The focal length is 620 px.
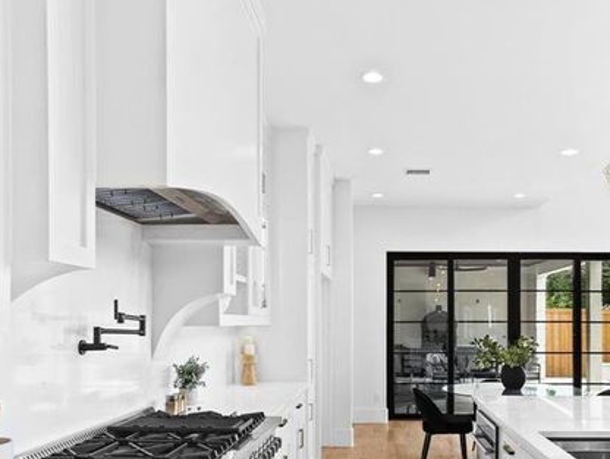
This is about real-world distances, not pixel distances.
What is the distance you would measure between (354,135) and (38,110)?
367 centimetres

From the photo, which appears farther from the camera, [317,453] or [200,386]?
[317,453]

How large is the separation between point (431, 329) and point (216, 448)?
6.01 meters

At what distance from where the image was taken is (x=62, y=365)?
7.00ft

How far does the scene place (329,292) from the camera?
6.34m

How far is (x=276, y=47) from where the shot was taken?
3.41 metres

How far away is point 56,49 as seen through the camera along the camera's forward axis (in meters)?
1.53

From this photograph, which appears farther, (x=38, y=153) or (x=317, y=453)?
(x=317, y=453)

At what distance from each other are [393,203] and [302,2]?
4.91m

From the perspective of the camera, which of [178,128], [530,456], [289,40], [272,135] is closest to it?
[178,128]

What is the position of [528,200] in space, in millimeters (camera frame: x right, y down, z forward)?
(2680, -347, 7278)

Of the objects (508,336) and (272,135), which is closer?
(272,135)

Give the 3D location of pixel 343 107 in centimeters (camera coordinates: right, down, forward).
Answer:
(28, -81, 433)

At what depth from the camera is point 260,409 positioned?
10.4 feet

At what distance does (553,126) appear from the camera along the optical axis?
15.1 feet

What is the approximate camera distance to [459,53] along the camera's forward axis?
11.1 ft

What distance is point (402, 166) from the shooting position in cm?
584

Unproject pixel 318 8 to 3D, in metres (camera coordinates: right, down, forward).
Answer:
(0.08, -0.98, 2.96)

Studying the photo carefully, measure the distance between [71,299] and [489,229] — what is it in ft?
20.6

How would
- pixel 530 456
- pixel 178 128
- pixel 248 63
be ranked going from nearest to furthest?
pixel 178 128 < pixel 530 456 < pixel 248 63

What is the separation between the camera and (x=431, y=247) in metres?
7.75

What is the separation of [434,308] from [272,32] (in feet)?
17.0

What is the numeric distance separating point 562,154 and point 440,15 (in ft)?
9.59
